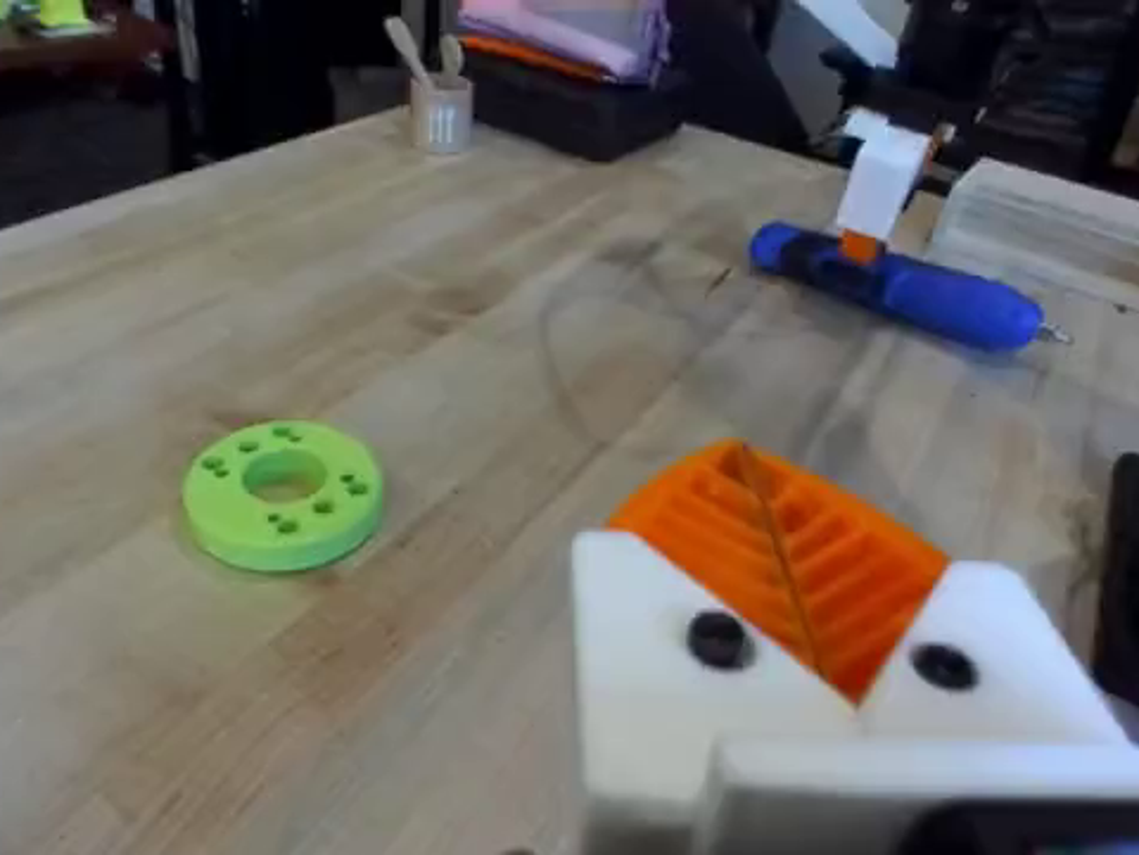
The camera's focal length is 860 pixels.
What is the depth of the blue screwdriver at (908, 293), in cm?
63.8
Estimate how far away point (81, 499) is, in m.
0.40
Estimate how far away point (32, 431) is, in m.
0.43
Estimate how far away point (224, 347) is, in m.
0.51
